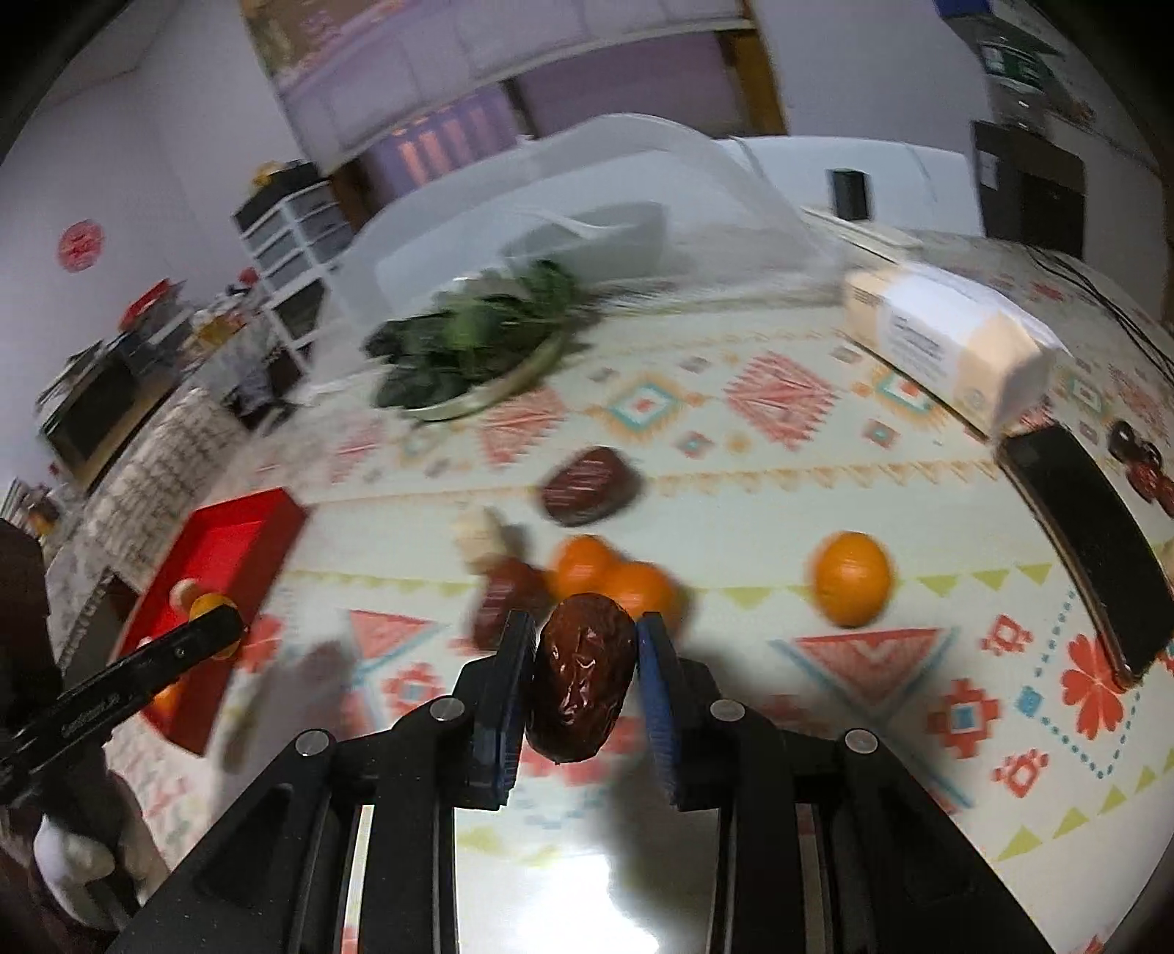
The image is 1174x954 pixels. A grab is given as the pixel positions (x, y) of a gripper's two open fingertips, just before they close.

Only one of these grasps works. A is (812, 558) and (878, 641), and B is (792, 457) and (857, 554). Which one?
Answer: A

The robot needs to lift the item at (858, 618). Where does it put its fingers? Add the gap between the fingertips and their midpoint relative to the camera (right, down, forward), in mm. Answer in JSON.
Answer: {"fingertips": [[786, 574], [906, 616]], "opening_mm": 57, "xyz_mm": [108, 36, 158]}

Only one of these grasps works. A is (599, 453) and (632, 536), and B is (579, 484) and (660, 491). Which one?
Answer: A

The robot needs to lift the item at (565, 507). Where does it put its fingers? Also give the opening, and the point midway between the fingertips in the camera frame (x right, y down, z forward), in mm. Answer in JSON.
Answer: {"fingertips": [[524, 511], [661, 485]], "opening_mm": 77, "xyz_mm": [6, -4, 242]}

